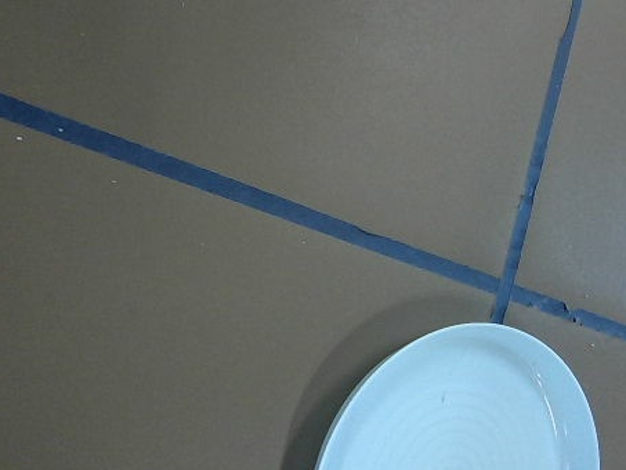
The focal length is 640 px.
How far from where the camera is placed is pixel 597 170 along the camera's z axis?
404 mm

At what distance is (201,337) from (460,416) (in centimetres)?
15.6

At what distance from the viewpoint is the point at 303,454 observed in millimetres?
331

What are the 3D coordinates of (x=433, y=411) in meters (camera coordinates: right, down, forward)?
(0.066, 0.097, 0.357)

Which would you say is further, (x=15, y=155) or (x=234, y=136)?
(x=234, y=136)

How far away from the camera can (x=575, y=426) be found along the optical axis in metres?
0.387

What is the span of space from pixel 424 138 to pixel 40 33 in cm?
19.7

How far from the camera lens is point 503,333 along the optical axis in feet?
1.166

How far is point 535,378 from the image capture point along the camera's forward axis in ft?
1.245

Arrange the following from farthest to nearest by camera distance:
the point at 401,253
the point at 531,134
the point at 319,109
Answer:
the point at 531,134 → the point at 401,253 → the point at 319,109

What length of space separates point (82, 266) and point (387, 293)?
15.4 centimetres

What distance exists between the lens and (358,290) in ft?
1.117

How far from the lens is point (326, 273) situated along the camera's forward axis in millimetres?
333

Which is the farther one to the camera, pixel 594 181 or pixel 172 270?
pixel 594 181

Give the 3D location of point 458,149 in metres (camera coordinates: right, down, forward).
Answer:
(0.083, -0.048, 0.362)

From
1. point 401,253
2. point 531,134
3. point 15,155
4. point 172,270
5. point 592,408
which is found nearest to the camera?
point 15,155

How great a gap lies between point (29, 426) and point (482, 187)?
0.259m

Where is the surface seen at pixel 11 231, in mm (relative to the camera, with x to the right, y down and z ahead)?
(-127, -2, 277)

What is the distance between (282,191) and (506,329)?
0.146 m

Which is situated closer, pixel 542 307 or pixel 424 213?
pixel 424 213

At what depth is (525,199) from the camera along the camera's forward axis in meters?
0.382

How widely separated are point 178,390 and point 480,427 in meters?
0.174

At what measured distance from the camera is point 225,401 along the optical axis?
0.315 metres
